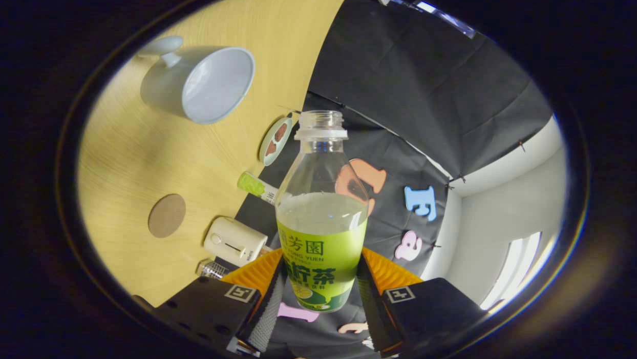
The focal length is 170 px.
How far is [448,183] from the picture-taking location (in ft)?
3.623

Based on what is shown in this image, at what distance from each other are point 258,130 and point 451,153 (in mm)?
1240

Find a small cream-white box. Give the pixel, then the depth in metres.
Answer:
(234, 242), 0.376 metres

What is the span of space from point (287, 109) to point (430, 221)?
3.991ft

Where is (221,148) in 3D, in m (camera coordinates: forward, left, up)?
(0.358, 0.244, 0.090)

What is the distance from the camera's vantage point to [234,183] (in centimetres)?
54.6

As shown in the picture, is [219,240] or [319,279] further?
[219,240]

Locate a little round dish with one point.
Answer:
[274,139]

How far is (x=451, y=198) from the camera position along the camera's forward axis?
1.249 meters

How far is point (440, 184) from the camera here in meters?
1.059

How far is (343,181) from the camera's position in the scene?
9.6cm

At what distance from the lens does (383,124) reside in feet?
3.060

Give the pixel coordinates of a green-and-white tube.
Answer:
(256, 186)

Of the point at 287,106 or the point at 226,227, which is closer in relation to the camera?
the point at 226,227

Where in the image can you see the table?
(130, 147)

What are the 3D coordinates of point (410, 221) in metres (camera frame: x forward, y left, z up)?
(0.901, -0.584, -0.308)

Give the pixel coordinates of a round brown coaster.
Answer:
(167, 215)

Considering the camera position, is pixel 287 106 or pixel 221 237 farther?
pixel 287 106

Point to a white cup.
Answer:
[202, 84]

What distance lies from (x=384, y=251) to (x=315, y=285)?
2.948 feet

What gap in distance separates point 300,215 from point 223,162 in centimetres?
41.2

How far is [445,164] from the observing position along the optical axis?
1.021 meters

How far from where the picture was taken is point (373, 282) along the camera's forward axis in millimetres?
81
